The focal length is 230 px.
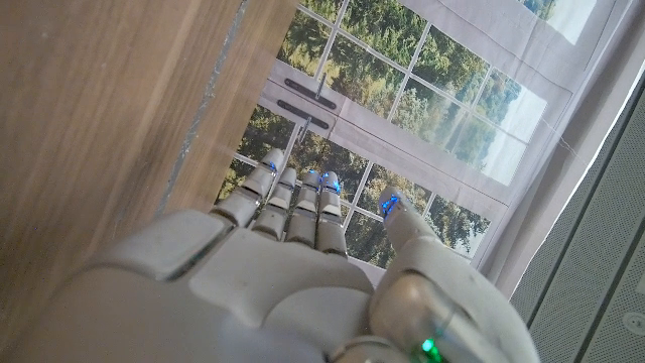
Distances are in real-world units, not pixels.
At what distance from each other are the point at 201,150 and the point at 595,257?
1.531 metres

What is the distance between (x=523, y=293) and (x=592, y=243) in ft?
1.185

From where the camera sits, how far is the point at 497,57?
1.849 ft

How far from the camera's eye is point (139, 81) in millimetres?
137

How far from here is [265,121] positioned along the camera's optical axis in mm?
495

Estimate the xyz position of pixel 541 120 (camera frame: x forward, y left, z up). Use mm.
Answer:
(605, -577, 171)

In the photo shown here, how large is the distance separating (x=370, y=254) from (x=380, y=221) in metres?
0.085

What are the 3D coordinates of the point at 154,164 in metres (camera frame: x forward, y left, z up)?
(0.194, 0.147, 0.020)

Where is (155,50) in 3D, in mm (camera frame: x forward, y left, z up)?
(140, 106, 79)

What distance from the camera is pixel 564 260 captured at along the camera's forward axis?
1070mm

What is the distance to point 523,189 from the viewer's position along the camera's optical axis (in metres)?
0.628

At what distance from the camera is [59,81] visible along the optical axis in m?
0.096

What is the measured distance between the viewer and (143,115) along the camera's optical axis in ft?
0.506

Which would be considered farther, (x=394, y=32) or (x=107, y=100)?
(x=394, y=32)

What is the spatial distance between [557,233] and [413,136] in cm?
115.0

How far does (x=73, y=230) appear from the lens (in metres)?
0.137

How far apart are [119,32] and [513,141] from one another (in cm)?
77.9

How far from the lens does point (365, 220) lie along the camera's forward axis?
57.1 centimetres

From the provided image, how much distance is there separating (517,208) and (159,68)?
2.684 ft

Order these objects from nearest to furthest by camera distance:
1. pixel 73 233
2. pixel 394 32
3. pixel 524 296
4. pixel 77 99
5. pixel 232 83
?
pixel 77 99
pixel 73 233
pixel 232 83
pixel 394 32
pixel 524 296

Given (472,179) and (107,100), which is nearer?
(107,100)

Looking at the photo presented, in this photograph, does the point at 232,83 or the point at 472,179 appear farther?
the point at 472,179

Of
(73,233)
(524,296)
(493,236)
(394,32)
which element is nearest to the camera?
(73,233)
